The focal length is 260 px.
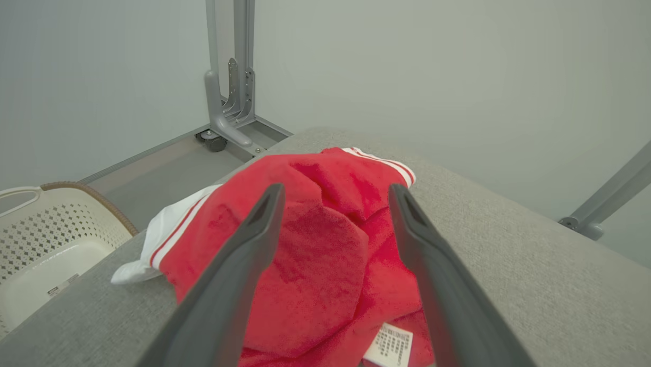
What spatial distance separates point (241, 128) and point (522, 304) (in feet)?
2.58

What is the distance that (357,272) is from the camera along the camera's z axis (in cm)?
15.0

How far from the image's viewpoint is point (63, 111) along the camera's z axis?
1.570 feet

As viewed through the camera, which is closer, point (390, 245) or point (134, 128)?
point (390, 245)

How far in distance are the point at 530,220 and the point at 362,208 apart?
238 mm

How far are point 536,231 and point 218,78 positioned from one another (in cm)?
76.1

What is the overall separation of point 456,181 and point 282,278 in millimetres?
263

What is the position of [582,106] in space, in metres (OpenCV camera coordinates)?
(0.452, -0.135, 0.430)

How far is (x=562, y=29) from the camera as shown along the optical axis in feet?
1.25

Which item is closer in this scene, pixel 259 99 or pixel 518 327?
pixel 518 327

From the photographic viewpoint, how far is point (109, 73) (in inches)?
19.99

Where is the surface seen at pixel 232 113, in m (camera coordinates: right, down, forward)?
(-0.287, -0.215, 0.801)

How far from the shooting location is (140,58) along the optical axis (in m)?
0.54

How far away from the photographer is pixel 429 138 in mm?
593

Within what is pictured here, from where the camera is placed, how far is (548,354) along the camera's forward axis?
184 millimetres

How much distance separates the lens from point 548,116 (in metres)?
0.46

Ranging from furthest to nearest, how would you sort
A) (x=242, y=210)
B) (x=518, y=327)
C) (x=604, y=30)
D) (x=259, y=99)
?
(x=259, y=99), (x=604, y=30), (x=518, y=327), (x=242, y=210)

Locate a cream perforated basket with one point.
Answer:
(38, 234)
